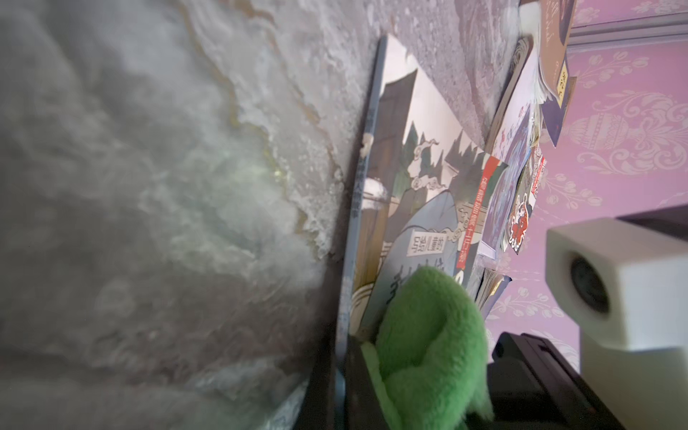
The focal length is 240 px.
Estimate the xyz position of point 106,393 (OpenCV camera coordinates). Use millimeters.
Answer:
(-45, 33, 46)

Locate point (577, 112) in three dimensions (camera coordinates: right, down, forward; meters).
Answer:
(0.585, -0.230, 0.595)

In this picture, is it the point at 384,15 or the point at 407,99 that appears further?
the point at 407,99

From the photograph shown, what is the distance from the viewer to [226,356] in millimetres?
64

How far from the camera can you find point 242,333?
6.6 centimetres

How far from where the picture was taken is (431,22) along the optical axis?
0.332 feet

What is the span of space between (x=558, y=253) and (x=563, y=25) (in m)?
0.327

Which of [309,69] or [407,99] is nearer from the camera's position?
[309,69]

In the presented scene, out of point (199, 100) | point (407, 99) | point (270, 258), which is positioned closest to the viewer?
point (199, 100)

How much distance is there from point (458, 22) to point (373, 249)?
0.114m

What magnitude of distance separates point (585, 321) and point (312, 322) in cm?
9.4

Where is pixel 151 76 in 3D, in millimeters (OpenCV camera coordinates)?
(-32, -21, 40)

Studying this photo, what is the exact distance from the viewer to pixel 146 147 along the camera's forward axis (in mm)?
42

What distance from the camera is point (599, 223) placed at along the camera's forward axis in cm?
8.3

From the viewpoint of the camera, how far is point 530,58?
21.5 cm

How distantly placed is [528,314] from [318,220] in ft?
2.564

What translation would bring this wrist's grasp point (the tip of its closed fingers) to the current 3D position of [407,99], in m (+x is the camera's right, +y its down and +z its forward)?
(0.027, -0.093, 0.003)

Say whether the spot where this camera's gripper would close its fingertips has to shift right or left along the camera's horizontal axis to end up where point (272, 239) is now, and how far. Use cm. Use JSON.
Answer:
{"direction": "left", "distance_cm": 1.9}

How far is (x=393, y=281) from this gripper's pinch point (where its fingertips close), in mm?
43

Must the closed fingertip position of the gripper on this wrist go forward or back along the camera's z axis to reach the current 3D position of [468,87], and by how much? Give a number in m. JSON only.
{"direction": "forward", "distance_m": 0.055}

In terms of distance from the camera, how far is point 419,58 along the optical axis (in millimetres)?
100

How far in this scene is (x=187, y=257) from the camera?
5.1 cm

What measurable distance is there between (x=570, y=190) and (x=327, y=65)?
0.776 metres

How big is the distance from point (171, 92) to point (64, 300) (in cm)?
3.6

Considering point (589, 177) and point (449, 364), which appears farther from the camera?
point (589, 177)

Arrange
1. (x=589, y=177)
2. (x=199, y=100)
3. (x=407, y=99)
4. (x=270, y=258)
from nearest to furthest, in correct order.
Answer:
(x=199, y=100) < (x=270, y=258) < (x=407, y=99) < (x=589, y=177)

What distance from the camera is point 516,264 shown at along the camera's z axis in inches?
25.64
